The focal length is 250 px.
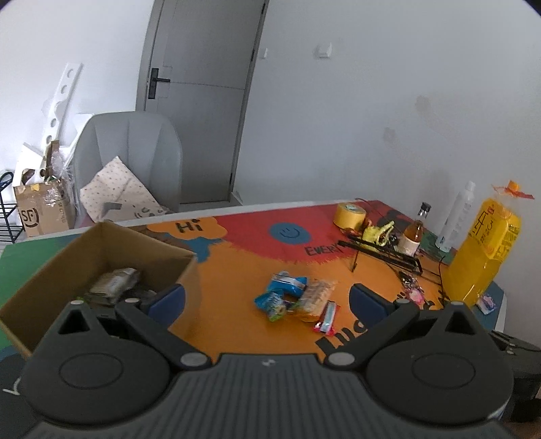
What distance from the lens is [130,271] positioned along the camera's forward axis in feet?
0.947

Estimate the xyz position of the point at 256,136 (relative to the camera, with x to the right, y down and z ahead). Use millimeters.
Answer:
(-89, -677, 1830)

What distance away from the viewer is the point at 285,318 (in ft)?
1.157

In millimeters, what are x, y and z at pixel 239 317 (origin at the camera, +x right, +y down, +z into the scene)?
(-41, 130, 339)

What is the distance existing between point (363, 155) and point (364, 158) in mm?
14

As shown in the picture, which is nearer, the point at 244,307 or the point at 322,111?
the point at 244,307

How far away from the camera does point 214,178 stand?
84.55 inches

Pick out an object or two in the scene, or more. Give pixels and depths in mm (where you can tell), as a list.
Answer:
- clear cracker sleeve (314,299)
- blue-green packet (272,306): 342 mm
- blue packet (287,281): 386 mm
- table (236,324): 329 mm
- red-and-blue bar (327,319): 342 mm

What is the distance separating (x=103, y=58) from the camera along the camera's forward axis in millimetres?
1153

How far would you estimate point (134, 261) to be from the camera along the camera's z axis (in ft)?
1.001

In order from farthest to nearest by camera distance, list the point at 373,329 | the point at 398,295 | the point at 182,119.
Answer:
the point at 182,119 > the point at 398,295 > the point at 373,329

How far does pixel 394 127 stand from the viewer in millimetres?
877

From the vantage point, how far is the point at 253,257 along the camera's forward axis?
47.0 cm

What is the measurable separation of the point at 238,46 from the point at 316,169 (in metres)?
1.246

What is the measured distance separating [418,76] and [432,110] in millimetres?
158

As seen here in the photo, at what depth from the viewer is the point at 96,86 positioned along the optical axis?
4.048 ft

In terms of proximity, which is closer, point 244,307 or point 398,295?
point 244,307

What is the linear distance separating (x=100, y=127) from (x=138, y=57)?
93.0cm
